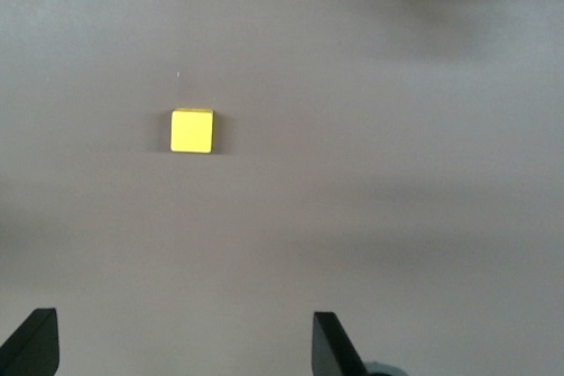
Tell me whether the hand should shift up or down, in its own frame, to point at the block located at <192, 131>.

Up

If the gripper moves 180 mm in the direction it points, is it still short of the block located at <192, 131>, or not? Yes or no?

Yes

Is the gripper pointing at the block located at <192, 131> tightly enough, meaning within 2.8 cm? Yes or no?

No

